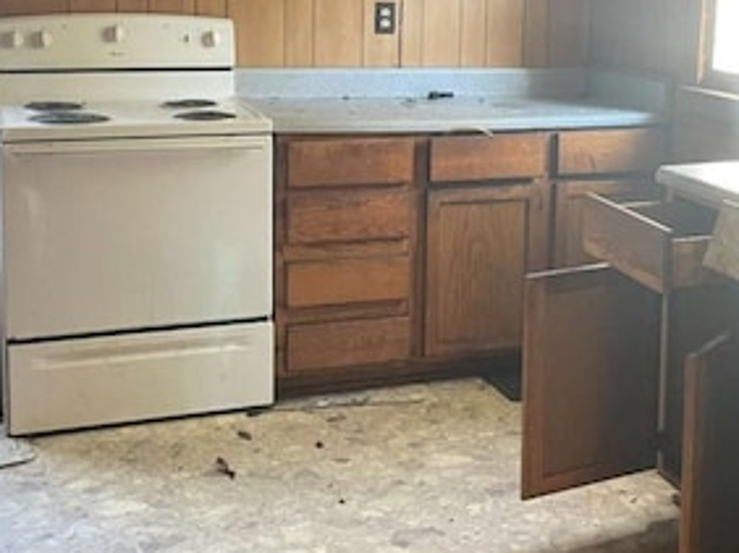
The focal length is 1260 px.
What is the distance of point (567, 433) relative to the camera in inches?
115

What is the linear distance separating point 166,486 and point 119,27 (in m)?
1.47

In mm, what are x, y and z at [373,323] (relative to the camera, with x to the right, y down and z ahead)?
(15, 141, 3868)

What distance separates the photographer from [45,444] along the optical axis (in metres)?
3.54

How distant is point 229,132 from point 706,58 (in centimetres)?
152

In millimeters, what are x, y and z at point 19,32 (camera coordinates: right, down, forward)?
(-1047, -735, 3830)

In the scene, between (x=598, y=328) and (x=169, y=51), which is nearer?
(x=598, y=328)

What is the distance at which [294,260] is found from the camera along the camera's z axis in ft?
12.3

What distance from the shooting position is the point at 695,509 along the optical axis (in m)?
2.47

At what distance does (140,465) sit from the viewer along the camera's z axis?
340 centimetres

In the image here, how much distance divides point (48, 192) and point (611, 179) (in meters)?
1.72

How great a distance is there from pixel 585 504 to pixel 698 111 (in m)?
1.38

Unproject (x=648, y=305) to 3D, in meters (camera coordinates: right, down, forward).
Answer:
(0.66, 0.07, 2.93)

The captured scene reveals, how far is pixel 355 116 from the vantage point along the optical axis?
12.7ft

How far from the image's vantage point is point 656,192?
13.3 feet

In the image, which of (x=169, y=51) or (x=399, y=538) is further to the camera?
(x=169, y=51)

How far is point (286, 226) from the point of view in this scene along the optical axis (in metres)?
3.72

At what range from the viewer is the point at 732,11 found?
377cm

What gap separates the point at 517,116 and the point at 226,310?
1.09 metres

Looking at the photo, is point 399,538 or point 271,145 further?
point 271,145

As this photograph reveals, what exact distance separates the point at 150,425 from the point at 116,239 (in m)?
0.54
